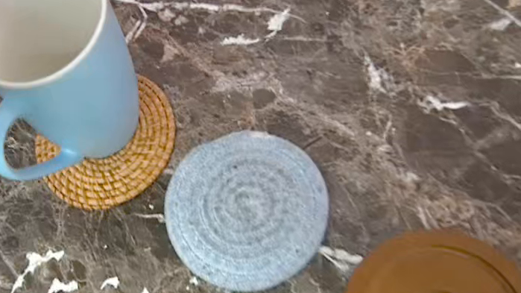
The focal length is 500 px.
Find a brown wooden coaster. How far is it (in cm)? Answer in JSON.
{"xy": [93, 185], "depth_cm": 35.8}
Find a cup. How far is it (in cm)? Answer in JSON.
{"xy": [48, 51], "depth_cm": 34.0}
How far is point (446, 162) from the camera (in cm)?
32.4
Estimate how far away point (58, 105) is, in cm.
28.0
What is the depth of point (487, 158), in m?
0.321
